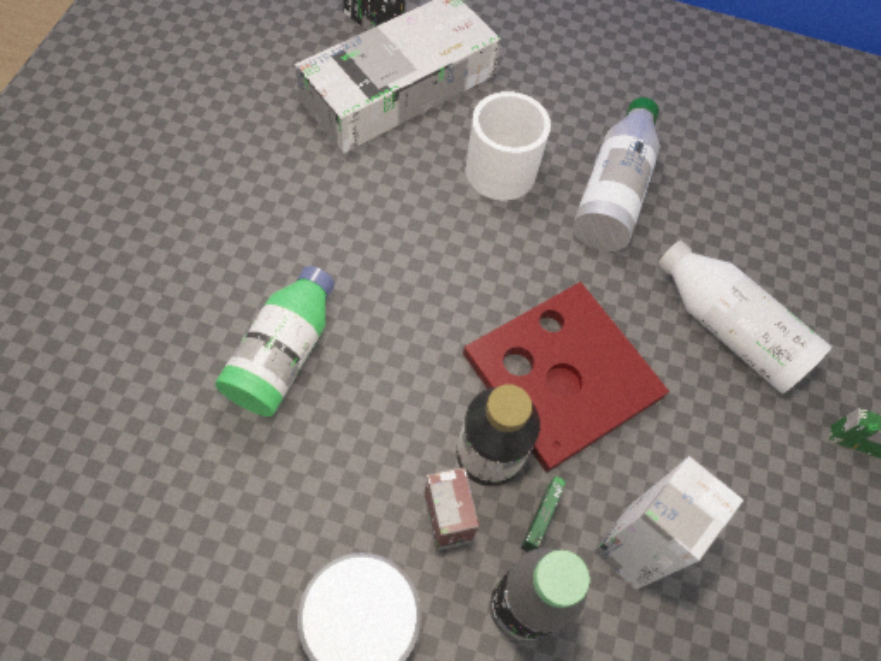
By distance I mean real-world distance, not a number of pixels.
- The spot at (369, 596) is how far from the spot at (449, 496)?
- 8.8 cm
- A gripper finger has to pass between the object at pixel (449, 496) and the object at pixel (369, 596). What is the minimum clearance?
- 3.1 cm
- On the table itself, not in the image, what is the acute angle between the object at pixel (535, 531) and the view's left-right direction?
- 63 deg
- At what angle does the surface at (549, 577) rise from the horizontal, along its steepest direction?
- 0 deg
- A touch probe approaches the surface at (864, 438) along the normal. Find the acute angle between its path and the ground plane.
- 1 deg
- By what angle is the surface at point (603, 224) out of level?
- 89 deg
